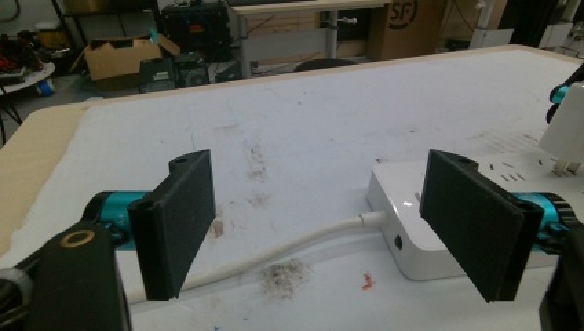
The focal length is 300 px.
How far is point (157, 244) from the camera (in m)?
0.067
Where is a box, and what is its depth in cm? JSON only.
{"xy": [407, 22], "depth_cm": 243.2}
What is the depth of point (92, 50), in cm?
215.8
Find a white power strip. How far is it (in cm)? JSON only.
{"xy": [519, 171], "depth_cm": 23.0}
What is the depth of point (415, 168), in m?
0.234
